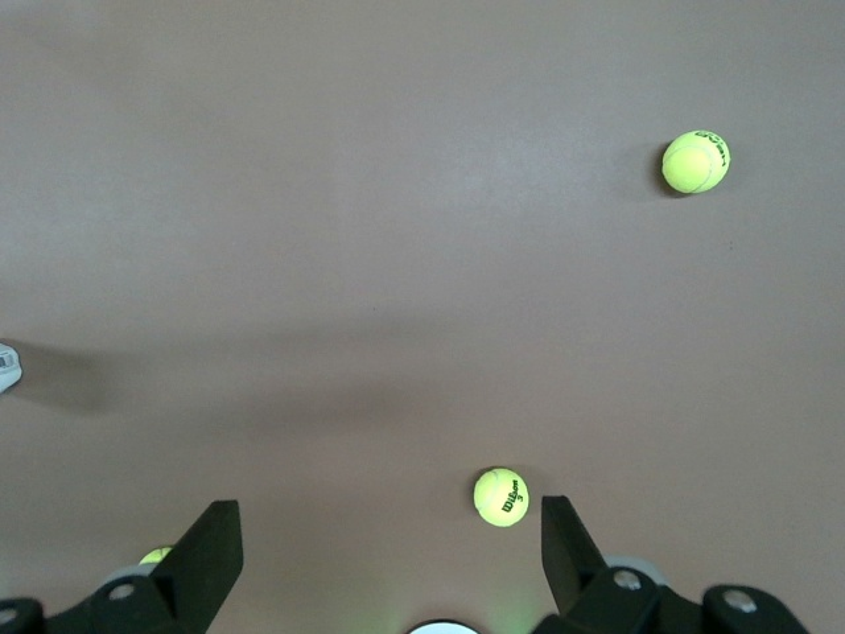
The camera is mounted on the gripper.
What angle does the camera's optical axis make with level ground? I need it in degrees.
About 80°.
